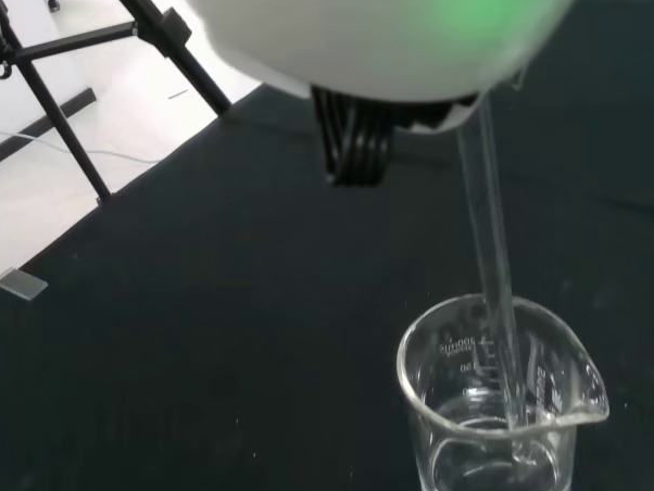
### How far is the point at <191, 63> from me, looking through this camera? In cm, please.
64.2 cm, roughly.

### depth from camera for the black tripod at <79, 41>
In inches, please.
Roughly 24.7 in from the viewpoint.

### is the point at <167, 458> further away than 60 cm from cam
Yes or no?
no

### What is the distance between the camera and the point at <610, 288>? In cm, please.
39.1 cm or so.

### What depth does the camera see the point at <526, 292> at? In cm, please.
39.9 cm or so.

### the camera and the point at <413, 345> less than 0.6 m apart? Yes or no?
yes

